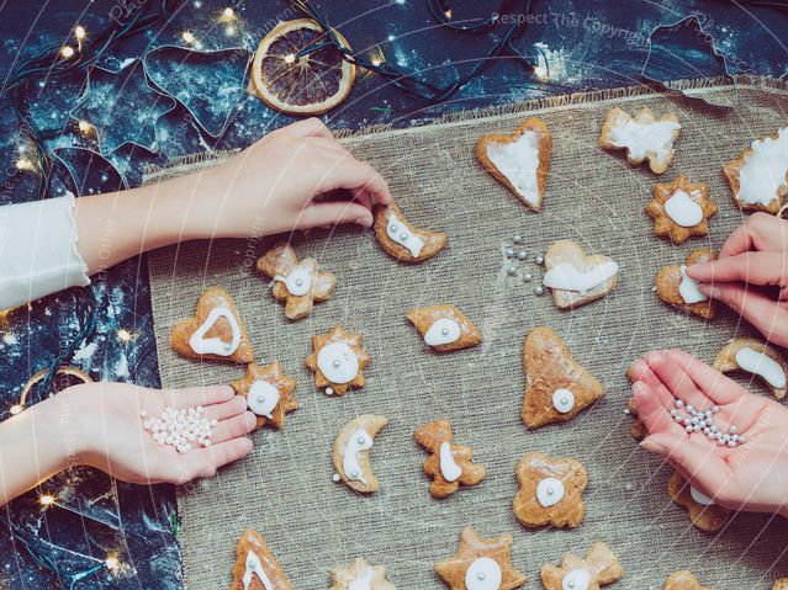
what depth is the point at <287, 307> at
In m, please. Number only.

0.908

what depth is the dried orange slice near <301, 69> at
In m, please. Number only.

0.931

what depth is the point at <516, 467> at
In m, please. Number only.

0.911

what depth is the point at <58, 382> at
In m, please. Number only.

0.925

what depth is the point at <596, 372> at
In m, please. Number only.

0.917

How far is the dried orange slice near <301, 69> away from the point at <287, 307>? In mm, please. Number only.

184

